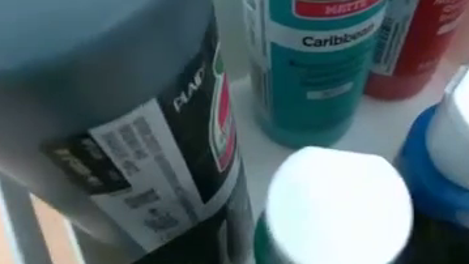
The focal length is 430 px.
**I need to know whether the green bottle @ (331, 241) is less than 2 cm from the hand's fingertips. True or false?**
False.

